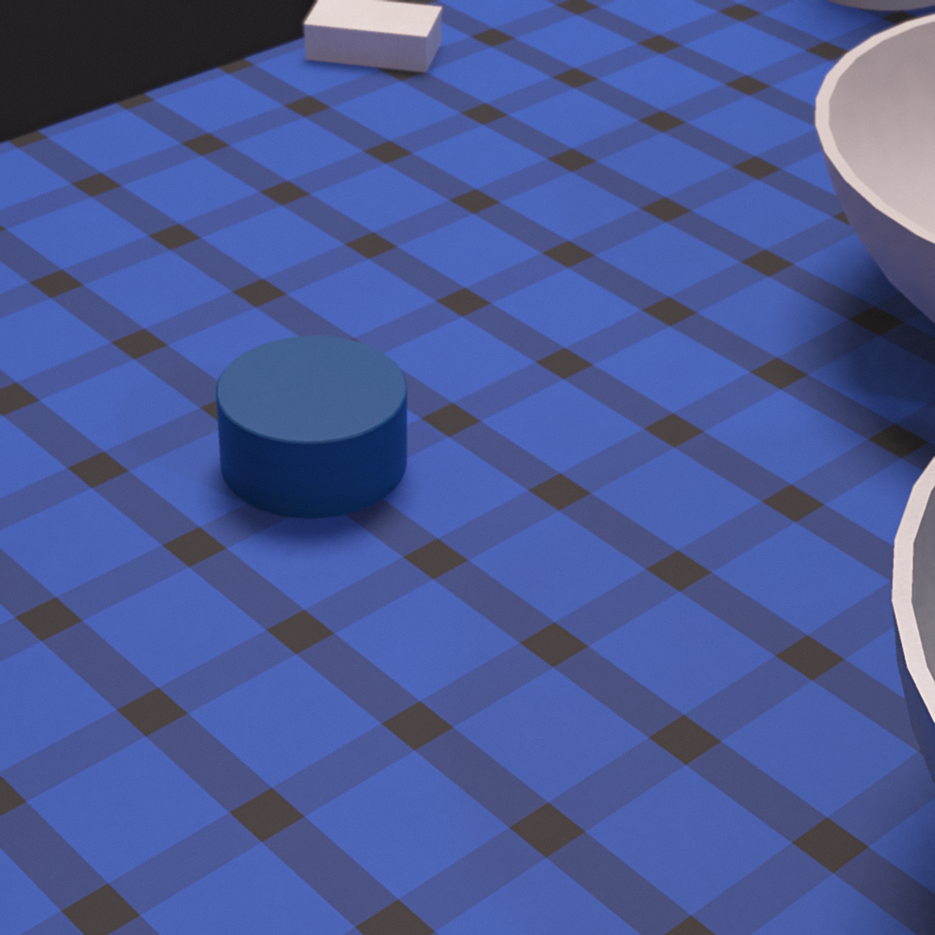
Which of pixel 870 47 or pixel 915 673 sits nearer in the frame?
pixel 915 673

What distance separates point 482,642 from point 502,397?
8.6 centimetres

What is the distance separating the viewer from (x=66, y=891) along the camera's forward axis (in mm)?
370

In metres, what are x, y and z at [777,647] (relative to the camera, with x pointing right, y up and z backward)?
(0.061, -0.036, -0.424)

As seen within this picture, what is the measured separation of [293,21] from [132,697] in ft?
1.773

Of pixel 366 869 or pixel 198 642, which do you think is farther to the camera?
pixel 198 642

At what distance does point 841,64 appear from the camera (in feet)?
1.721

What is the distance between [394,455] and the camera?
1.502ft

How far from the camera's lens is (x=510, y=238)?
551 millimetres

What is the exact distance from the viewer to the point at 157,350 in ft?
1.661

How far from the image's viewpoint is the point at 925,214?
540 mm

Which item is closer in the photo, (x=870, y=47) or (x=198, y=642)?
(x=198, y=642)

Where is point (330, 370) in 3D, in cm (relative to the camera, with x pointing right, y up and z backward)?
(-3.0, 2.1, -46.4)

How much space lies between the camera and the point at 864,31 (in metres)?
0.655

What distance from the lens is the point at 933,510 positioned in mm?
368

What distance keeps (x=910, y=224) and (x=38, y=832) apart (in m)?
0.222

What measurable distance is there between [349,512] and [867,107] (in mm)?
176

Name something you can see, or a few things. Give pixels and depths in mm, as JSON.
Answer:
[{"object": "cylinder", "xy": [312, 426], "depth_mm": 447}]
